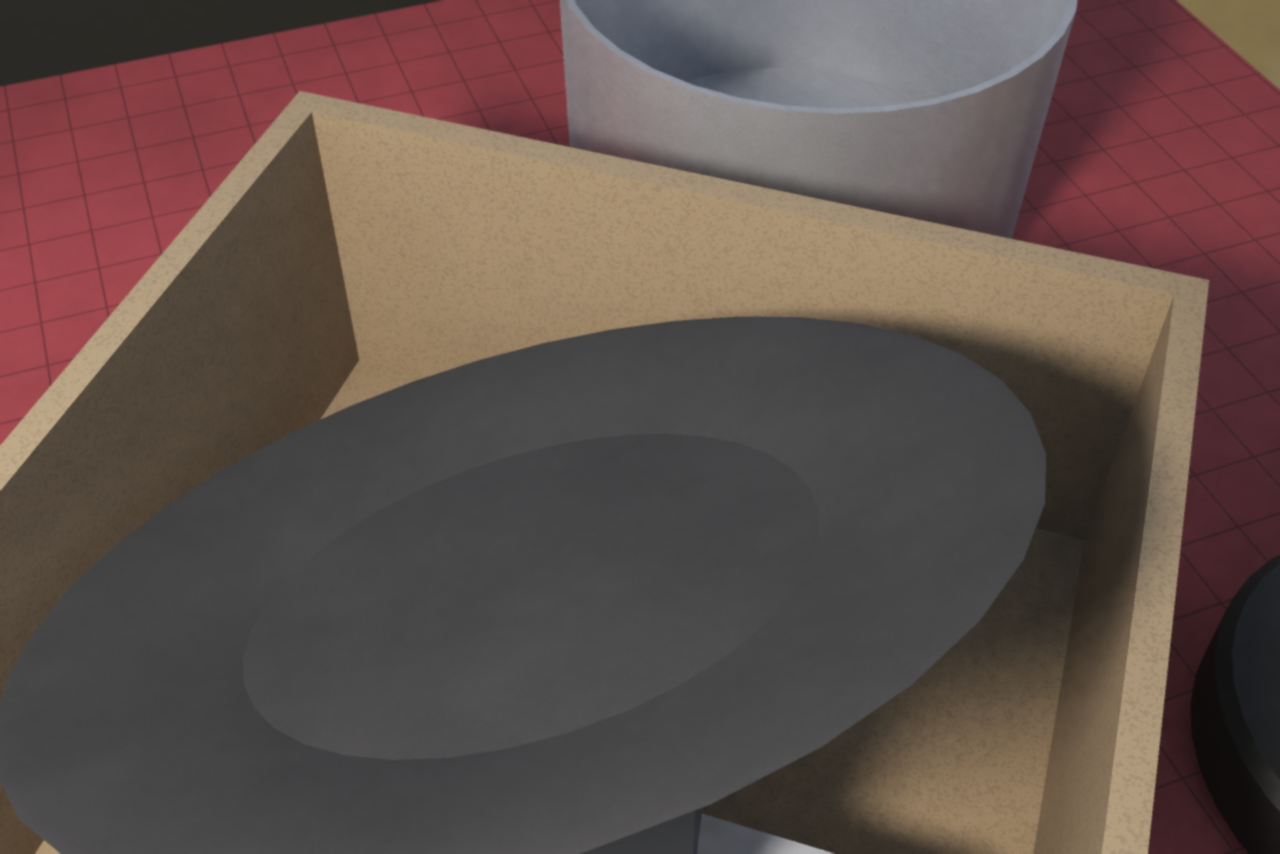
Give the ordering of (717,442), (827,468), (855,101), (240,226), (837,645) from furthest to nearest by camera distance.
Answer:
1. (855,101)
2. (240,226)
3. (717,442)
4. (827,468)
5. (837,645)

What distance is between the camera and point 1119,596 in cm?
38.8

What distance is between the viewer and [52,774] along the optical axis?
30.7 centimetres

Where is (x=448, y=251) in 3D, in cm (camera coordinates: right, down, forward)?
(-6.8, -6.2, 52.0)

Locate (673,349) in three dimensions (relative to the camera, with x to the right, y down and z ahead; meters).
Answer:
(0.010, -0.023, 0.445)

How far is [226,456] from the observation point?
0.493 metres

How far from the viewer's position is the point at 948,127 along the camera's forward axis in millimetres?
518

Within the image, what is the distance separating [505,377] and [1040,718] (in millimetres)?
202

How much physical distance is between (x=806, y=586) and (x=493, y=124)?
42.2 centimetres

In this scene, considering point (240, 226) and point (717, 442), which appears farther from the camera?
point (240, 226)

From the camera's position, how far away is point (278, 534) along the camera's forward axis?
1.332 ft

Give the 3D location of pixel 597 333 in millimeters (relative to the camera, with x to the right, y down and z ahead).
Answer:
(-13, -30, 466)

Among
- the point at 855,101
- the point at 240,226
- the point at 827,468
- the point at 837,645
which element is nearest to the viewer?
the point at 837,645

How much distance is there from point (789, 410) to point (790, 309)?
9.7cm

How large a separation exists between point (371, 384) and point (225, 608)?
204mm

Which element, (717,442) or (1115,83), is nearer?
(717,442)

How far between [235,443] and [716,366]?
0.174 meters

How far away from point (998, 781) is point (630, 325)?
19.4cm

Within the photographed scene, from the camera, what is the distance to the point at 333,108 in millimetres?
494

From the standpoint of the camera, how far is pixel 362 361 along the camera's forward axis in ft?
1.899

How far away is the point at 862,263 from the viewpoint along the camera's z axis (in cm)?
46.4

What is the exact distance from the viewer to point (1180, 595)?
508mm
